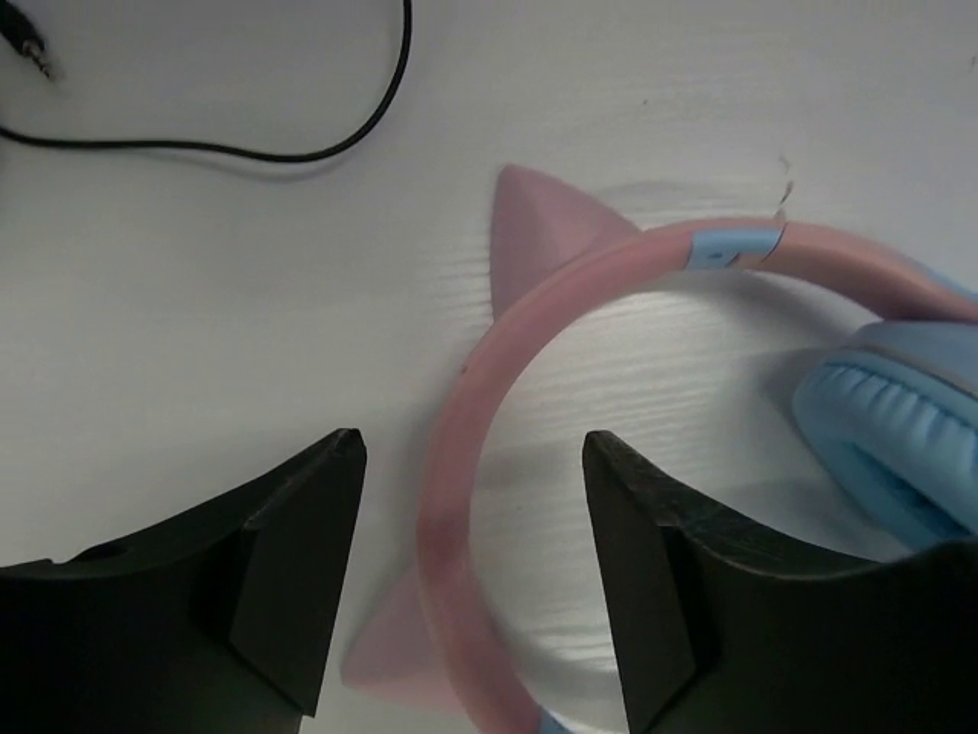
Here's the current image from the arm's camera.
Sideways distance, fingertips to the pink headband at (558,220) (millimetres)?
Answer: right by 26 millimetres
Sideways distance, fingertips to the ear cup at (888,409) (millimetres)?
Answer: right by 96 millimetres
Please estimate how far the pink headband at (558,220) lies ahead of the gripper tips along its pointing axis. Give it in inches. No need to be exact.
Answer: ~3 inches
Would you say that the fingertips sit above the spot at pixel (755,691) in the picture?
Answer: yes
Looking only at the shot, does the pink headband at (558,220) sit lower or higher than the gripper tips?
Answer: higher
